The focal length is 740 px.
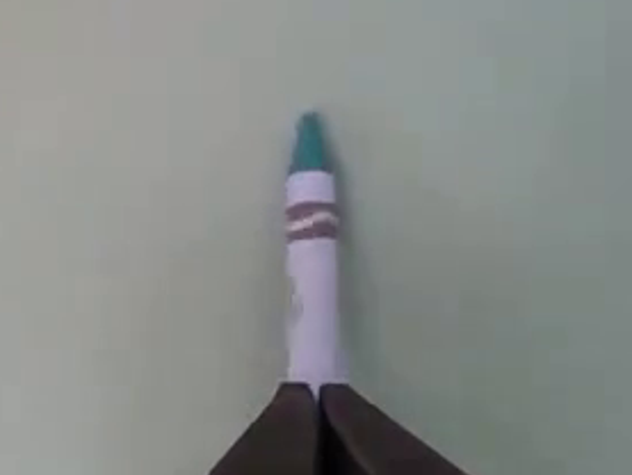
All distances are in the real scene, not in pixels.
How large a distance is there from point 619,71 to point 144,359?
91mm

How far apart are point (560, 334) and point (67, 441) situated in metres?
0.09

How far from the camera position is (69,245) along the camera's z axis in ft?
0.46

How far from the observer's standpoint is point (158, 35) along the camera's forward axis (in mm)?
142

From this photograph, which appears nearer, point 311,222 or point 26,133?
point 311,222

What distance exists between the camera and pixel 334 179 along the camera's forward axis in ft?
0.42

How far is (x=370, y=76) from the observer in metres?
0.13

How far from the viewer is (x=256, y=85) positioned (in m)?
0.13

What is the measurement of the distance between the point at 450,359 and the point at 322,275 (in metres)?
0.02

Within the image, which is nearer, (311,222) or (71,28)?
(311,222)

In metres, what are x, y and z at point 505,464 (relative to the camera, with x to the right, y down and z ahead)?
(0.029, 0.035, 0.113)

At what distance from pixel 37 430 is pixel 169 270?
4.2 cm

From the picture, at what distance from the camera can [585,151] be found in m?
0.12

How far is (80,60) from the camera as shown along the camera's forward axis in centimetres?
14.6

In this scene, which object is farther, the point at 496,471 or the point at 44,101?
the point at 44,101

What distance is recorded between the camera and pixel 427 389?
0.389ft

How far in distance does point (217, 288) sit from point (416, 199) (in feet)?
0.12

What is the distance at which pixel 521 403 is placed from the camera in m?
0.11

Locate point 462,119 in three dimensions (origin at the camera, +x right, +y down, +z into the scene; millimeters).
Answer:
(23, -19, 123)

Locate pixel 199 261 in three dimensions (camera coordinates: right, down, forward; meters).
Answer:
(-0.021, 0.004, 0.133)

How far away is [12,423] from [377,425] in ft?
0.28
